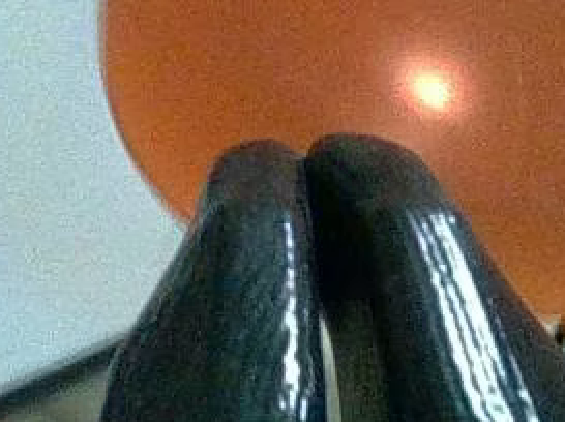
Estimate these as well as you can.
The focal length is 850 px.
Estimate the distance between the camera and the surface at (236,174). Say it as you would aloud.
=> eight centimetres
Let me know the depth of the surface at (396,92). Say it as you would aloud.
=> twenty centimetres
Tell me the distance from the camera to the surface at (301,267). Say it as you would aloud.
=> seven centimetres
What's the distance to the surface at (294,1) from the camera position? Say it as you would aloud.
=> twenty centimetres
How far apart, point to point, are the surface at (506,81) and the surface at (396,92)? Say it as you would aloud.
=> three centimetres
